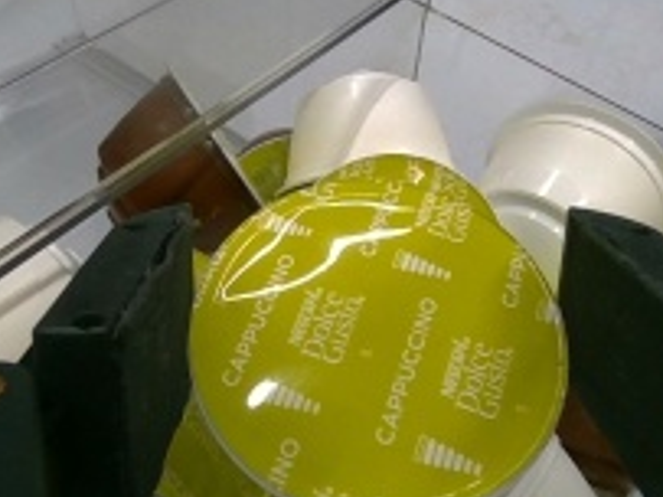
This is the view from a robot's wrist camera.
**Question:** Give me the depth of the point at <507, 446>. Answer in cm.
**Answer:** 9.2 cm, roughly.

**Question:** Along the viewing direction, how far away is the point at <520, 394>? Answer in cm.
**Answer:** Close to 9.4 cm.

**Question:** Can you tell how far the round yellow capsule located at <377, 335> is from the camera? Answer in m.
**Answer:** I'd estimate 0.095 m.

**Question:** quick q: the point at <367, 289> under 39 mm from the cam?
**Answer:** No.

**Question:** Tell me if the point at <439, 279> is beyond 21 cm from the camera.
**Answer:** No.

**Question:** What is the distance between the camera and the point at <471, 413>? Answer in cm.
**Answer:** 9.3 cm, roughly.

